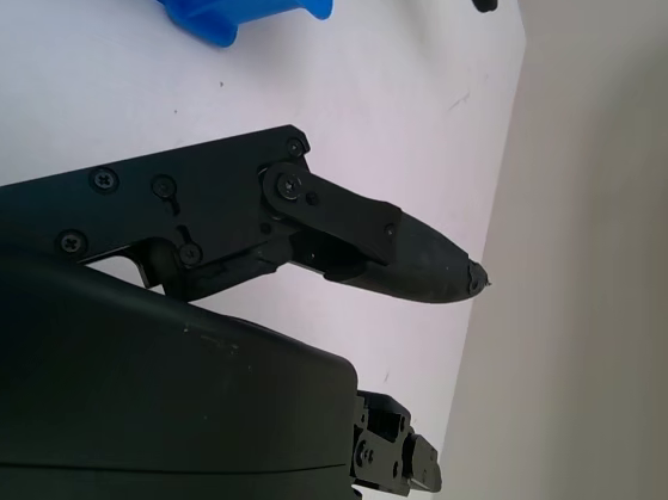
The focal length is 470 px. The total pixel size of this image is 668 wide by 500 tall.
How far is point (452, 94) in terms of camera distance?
0.552 meters

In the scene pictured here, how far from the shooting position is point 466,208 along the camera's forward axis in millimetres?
603

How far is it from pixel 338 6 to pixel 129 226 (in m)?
0.342

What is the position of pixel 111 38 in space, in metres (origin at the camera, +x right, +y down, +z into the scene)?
(-0.101, -0.097, 0.209)

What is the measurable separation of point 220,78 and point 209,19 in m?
0.031

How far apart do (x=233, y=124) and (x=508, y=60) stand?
620 millimetres

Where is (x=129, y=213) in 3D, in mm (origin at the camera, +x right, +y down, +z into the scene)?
(-32, -6, 73)

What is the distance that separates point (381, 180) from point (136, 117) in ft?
0.793

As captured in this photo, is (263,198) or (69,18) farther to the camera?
(69,18)

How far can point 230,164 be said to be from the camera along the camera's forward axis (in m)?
0.085

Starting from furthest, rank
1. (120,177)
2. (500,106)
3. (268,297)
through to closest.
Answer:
(500,106) → (268,297) → (120,177)

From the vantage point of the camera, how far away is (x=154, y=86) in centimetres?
22.8

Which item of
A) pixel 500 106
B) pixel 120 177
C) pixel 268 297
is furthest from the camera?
pixel 500 106

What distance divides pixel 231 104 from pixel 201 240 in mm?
212

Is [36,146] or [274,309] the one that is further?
[274,309]

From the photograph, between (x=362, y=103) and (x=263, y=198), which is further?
(x=362, y=103)

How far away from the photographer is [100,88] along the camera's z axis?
20.6 cm

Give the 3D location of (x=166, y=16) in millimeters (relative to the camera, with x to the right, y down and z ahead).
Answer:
(-85, -118, 232)

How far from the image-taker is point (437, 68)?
1.693 feet

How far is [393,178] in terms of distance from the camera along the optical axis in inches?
17.31

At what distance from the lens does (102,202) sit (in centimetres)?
7.1

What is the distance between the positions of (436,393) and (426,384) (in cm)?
3.5

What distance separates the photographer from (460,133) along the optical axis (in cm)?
57.8
